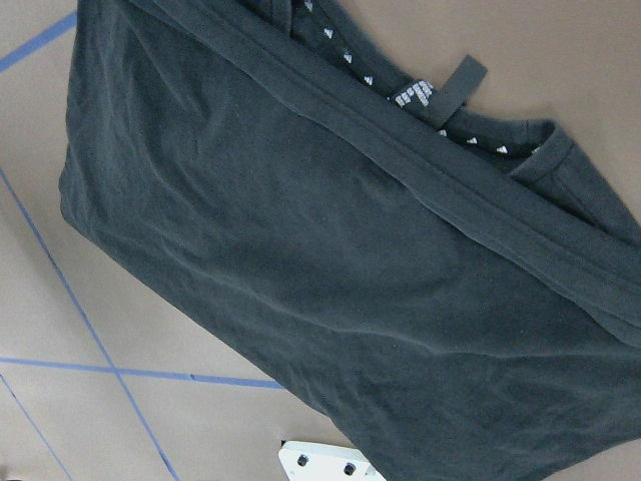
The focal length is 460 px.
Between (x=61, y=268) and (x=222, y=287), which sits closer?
(x=222, y=287)

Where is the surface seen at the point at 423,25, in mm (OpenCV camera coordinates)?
(61, -128, 277)

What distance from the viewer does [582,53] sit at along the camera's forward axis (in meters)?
0.248

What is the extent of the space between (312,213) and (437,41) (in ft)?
0.500

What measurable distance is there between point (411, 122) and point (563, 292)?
0.487ft

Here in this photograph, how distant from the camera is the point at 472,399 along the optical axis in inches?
14.88

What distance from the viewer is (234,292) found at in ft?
1.490

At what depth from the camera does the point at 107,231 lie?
0.497 meters

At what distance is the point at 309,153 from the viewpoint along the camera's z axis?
342 millimetres

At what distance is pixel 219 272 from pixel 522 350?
0.884ft

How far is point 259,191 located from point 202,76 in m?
0.100

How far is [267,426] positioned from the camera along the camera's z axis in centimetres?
54.8

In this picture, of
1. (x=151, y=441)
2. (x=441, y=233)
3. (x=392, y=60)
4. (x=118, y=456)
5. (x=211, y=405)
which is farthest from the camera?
(x=118, y=456)

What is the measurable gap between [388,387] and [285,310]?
4.52 inches

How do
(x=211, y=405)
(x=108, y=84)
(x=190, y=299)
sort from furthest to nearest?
(x=211, y=405)
(x=190, y=299)
(x=108, y=84)

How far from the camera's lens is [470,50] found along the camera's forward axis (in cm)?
27.2

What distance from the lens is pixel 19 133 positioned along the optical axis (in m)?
0.504

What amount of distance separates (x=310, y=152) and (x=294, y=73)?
0.057 m

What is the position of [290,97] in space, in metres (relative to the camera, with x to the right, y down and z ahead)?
(-0.021, -0.098, 0.322)

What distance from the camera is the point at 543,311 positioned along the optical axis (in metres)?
0.319

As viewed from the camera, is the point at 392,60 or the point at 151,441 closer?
the point at 392,60

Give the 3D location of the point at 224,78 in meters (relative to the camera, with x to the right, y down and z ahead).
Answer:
(-0.074, -0.123, 0.355)

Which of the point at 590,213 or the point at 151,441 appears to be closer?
the point at 590,213
